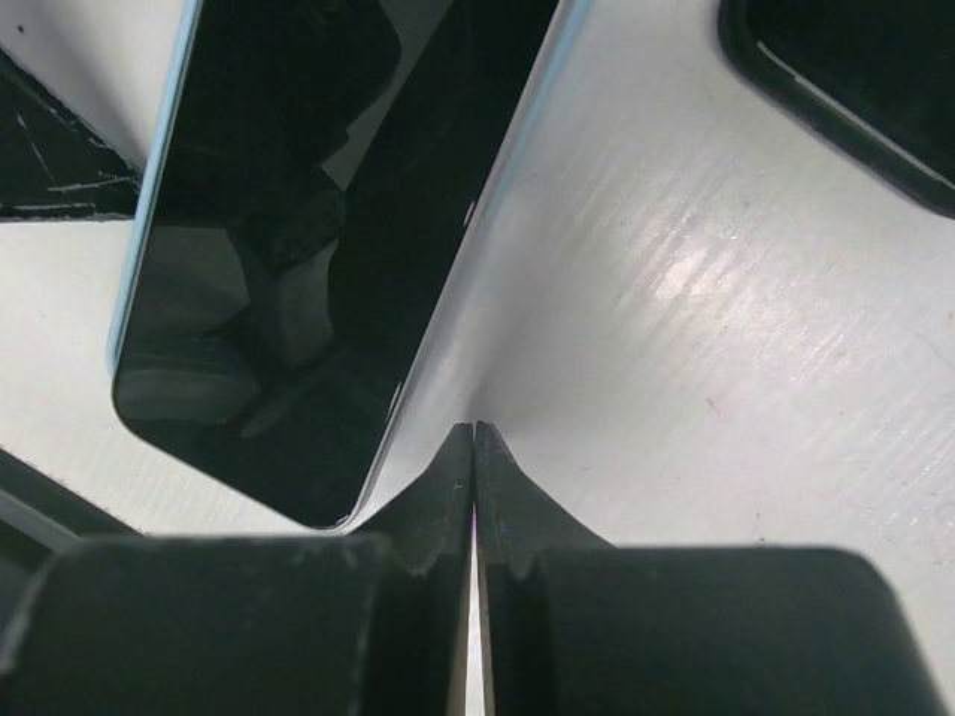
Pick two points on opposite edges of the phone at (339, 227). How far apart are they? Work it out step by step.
Real size ~ 7.1 cm
Edge pixels: (153, 153), (448, 270)
Size in pixels = sqrt((448 - 153)**2 + (270 - 153)**2) = 317 px
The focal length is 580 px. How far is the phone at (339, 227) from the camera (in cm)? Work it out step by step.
Distance = focal length * real size / size in pixels = 580 * 7.1 / 317 = 13.0 cm
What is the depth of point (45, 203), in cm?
12.3
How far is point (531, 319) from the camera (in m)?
0.145
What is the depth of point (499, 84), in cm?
11.5
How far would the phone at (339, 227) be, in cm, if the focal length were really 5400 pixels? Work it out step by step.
Distance = focal length * real size / size in pixels = 5400 * 7.1 / 317 = 120.9 cm
